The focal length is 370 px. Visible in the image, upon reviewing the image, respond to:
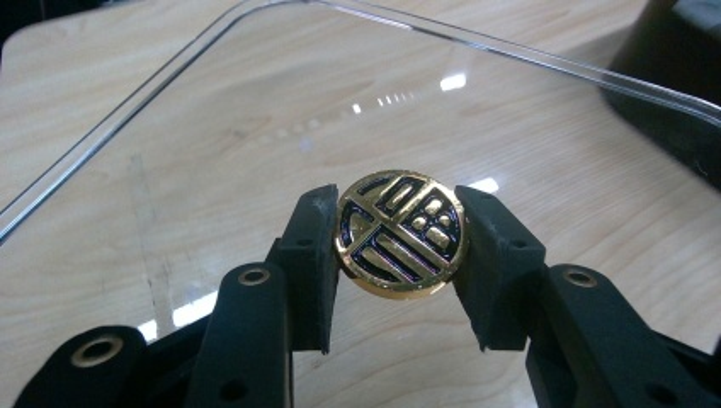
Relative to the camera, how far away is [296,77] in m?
0.256

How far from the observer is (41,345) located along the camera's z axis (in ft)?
0.534

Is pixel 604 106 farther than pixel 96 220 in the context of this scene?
Yes

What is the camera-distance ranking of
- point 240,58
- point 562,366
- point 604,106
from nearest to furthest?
point 562,366
point 604,106
point 240,58

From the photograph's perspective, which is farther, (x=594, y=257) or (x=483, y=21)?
(x=483, y=21)

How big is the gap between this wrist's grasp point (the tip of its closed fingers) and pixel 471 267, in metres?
0.031

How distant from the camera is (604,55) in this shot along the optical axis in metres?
0.258

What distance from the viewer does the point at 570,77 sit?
246 millimetres

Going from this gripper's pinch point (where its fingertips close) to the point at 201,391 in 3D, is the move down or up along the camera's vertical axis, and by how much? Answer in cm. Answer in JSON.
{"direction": "down", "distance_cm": 1.7}

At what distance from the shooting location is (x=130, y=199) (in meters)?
0.204

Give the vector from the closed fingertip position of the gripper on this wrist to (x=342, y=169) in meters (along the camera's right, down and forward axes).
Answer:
(-0.020, -0.028, 0.097)

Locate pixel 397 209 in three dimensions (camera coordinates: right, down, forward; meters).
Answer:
(0.009, 0.001, 0.095)

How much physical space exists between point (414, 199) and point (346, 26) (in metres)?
0.239

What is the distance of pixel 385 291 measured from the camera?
8.5cm

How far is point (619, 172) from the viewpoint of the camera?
0.202 metres

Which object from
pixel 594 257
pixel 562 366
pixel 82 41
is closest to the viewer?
pixel 562 366

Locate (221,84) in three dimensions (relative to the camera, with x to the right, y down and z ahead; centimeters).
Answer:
(-9.6, -8.4, 25.5)

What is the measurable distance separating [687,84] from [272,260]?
22.4 centimetres

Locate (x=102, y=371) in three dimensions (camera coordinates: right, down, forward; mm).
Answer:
(-37, 24, 52)

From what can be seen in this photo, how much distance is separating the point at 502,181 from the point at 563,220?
3.6 centimetres

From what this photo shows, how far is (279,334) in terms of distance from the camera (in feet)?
0.186

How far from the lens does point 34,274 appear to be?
182 millimetres

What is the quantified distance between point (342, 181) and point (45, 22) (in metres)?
0.309

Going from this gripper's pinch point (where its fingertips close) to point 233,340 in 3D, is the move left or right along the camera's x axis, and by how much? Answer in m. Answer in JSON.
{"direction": "left", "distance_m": 0.029}

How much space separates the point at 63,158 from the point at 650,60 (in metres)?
0.343

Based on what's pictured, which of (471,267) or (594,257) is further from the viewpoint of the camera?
(594,257)

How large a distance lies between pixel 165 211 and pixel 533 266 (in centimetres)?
18.8
